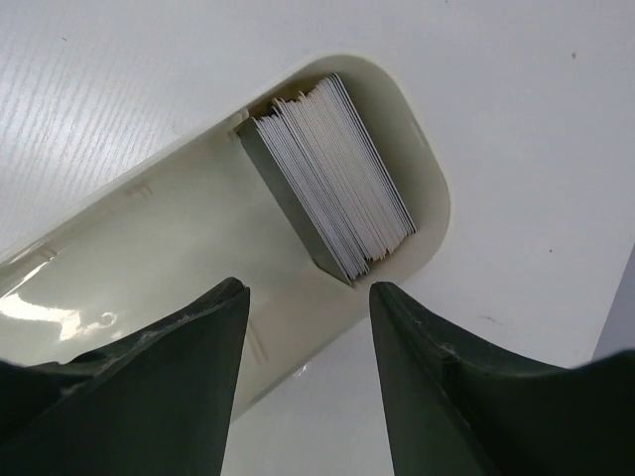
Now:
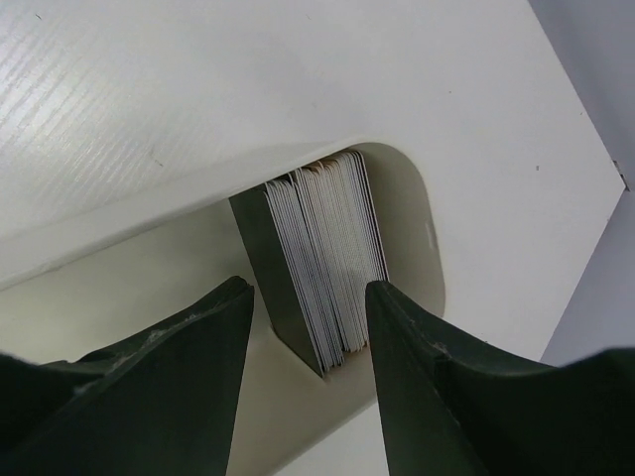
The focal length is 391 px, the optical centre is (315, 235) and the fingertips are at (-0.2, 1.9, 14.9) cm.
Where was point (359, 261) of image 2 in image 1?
[362, 176]
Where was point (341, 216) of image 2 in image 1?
[335, 139]
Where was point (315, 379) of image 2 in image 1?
[344, 288]
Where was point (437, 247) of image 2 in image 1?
[427, 144]
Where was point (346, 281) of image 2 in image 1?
[354, 199]
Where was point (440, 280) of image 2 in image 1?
[440, 177]
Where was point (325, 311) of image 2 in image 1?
[341, 228]
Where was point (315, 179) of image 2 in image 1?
[300, 110]
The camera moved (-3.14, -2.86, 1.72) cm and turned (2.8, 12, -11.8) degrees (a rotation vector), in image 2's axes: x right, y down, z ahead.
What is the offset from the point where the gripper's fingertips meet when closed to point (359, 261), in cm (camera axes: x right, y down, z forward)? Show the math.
Match in image 1: (362, 176)
Lens distortion: small
With the camera's turn undone = (362, 176) rotated by (-2.8, -12, 11.8) degrees = (289, 198)
Disparity in x = 289 − 359 = -70 px
Pixels from centre = 289 − 315 = -26 px
Depth = (focal length × move right − pixels from centre × move ahead) / disparity = (391 × (-3.14) − (-26) × 1.72) / (-70) = (-1227.74 − (-44.72)) / (-70) = -1183.02 / (-70) = 16.9 cm
Right of the camera = (x − centre x) × depth / focal length = (359 − 315) × 16.9 / 391 = 1.9 cm
Down from the camera = (y − centre y) × depth / focal length = (261 − 235) × 16.9 / 391 = 1.1 cm
Offset = (right, down, depth) − fingertips = (1.9, 1.1, 16.9) − (-0.2, 1.9, 14.9) = (2.1, -0.8, 2.0) cm
Would the fingertips close on that exact spot? no
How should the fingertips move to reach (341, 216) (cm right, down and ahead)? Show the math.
Match in image 1: (335, 139)
Lens distortion: small
With the camera's turn undone = (335, 139) rotated by (-2.8, -12, 11.8) degrees = (271, 156)
Disparity in x = 271 − 341 = -70 px
Pixels from centre = 271 − 315 = -44 px
Depth = (focal length × move right − pixels from centre × move ahead) / disparity = (391 × (-3.14) − (-44) × 1.72) / (-70) = (-1227.74 − (-75.68)) / (-70) = -1152.06 / (-70) = 16.5 cm
Right of the camera = (x − centre x) × depth / focal length = (341 − 315) × 16.5 / 391 = 1.1 cm
Down from the camera = (y − centre y) × depth / focal length = (216 − 235) × 16.5 / 391 = -0.8 cm
Offset = (right, down, depth) − fingertips = (1.1, -0.8, 16.5) − (-0.2, 1.9, 14.9) = (1.3, -2.7, 1.6) cm
Would the fingertips close on that exact spot? no
